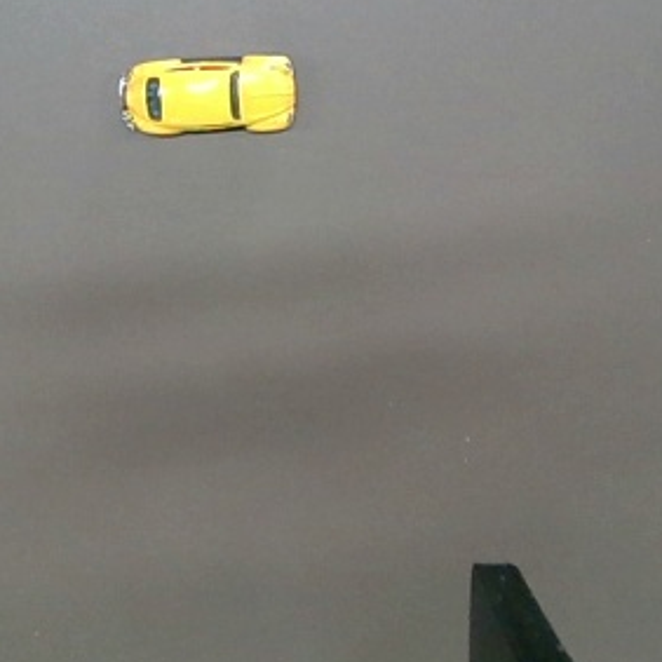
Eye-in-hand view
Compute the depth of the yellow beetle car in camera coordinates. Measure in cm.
57.1
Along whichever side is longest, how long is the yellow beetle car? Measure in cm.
11.1
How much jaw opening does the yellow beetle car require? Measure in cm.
4.5
